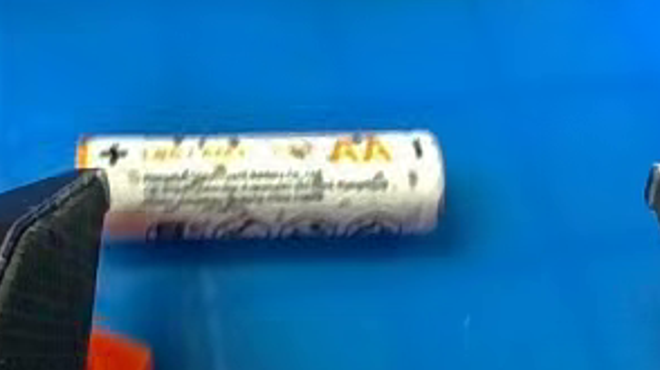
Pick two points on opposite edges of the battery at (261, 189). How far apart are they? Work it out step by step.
Physical size ≈ 1.3 cm
Edge pixels: (261, 135), (262, 236)
Apparent size = √((262 − 261)² + (236 − 135)²) = 101 px
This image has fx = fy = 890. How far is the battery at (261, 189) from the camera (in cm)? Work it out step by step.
Distance = focal length × physical size ÷ apparent size = 890 × 1.3 ÷ 101 = 11.5 cm
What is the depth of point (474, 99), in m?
0.142
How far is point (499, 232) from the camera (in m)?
0.128
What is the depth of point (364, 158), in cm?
11.8
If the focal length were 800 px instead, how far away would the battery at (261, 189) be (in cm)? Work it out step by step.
Distance = focal length × physical size ÷ apparent size = 800 × 1.3 ÷ 101 = 10.3 cm
